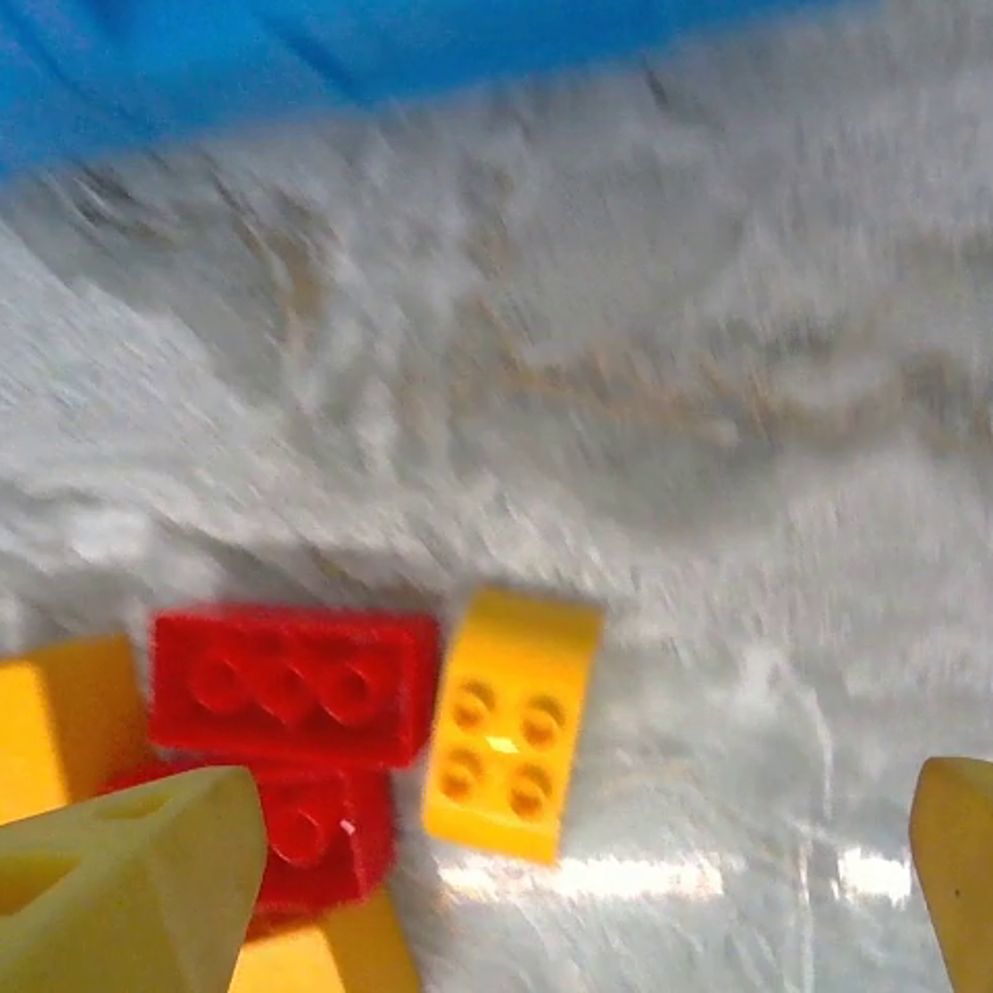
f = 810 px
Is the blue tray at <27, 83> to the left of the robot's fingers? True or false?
True.
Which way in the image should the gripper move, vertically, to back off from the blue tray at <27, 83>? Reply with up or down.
Down.
